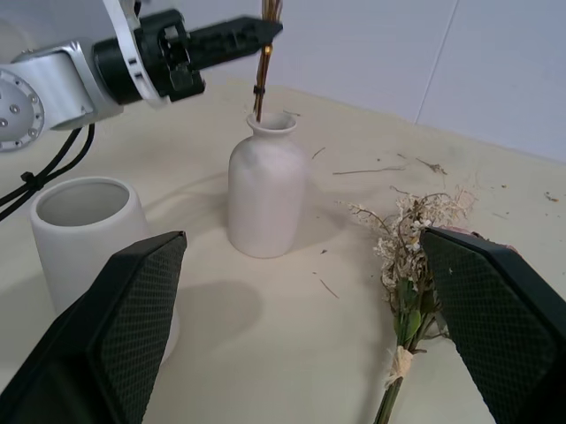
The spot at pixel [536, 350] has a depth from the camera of 0.06 m.
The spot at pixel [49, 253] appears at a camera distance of 0.20 m.
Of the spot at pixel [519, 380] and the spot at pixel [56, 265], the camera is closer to the spot at pixel [519, 380].
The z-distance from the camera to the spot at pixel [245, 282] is 0.36 m.
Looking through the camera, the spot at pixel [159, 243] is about 0.09 m away.
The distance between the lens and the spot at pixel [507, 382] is 0.07 m.
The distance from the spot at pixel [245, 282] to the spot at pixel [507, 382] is 0.30 m.
